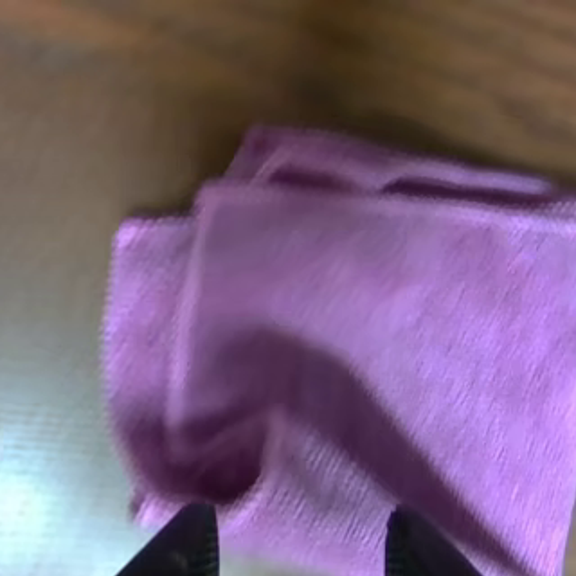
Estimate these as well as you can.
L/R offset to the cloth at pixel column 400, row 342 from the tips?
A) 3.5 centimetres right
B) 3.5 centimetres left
A)
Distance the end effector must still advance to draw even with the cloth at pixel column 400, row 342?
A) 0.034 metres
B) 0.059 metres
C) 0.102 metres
C)
